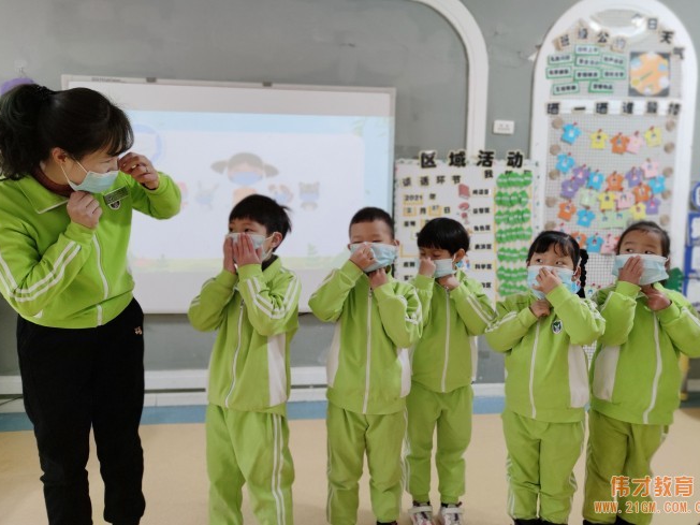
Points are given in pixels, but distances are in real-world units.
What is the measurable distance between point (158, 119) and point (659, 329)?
101 inches

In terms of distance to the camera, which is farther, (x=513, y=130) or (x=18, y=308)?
(x=513, y=130)

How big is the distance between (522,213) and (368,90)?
1156 millimetres

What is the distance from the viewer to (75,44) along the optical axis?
9.11ft

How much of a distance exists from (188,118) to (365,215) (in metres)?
1.63

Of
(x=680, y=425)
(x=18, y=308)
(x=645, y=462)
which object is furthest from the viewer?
(x=680, y=425)

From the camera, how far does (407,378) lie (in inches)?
67.3

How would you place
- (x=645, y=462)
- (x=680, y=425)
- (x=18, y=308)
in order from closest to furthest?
(x=18, y=308), (x=645, y=462), (x=680, y=425)

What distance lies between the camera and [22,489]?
2.11 metres

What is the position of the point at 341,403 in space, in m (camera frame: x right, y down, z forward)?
(-0.03, 0.45, 1.67)

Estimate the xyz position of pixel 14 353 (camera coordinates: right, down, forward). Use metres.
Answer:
(-1.93, 0.52, 2.97)

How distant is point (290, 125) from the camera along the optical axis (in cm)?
294

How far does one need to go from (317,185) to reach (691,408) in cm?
255

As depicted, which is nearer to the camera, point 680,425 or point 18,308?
point 18,308

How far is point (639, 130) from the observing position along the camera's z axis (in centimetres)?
312

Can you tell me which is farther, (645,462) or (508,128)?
(508,128)

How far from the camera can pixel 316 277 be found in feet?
10.1

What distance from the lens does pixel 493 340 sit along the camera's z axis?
175cm

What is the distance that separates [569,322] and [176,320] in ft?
7.35

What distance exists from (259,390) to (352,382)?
0.30 m

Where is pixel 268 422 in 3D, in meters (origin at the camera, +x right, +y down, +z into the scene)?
(-0.25, 0.49, 1.58)

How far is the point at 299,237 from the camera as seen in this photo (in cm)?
305

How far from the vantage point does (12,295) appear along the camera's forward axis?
3.98 ft
